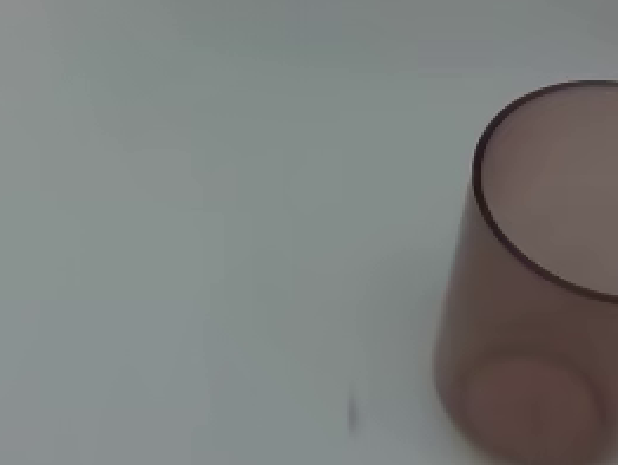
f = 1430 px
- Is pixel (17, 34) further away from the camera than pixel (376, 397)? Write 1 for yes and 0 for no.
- 1
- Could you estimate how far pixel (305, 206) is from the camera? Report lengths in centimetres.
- Approx. 46.2 cm.
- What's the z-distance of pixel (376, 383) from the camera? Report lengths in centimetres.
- Approx. 42.3 cm.
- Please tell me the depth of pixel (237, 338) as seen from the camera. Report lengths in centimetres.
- Approx. 42.9 cm.
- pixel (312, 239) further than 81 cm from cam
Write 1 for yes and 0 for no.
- 0
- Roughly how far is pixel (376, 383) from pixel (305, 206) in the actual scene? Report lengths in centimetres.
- Approx. 6.9 cm.
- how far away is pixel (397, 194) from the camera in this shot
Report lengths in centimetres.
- Approx. 46.7 cm.
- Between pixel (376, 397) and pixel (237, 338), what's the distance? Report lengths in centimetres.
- Approx. 4.5 cm.
